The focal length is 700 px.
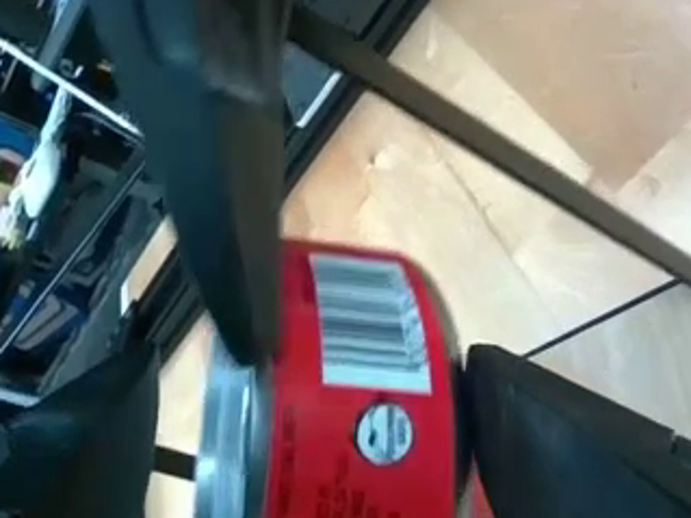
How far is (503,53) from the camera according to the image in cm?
34.8

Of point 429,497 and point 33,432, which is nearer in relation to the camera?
point 33,432

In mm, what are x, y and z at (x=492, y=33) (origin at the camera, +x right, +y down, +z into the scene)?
(72, -113, 361)

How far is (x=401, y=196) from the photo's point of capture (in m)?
0.375

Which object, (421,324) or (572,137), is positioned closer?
(421,324)

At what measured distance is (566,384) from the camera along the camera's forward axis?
0.090 m

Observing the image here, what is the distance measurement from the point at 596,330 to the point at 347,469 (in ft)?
0.433

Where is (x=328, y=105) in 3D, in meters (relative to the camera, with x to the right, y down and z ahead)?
(-0.012, -0.097, 0.445)

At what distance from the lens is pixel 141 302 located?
59.6cm

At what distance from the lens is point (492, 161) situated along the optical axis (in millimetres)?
151

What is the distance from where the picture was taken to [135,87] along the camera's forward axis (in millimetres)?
78

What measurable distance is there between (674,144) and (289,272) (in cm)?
20.1

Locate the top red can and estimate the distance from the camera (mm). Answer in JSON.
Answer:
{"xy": [347, 458], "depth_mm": 93}

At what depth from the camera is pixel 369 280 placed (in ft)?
0.354

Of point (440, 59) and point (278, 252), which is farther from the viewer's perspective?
point (440, 59)

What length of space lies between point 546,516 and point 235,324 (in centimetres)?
4.4

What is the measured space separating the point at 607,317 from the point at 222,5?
15.7cm

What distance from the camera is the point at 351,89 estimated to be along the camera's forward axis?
1.450ft
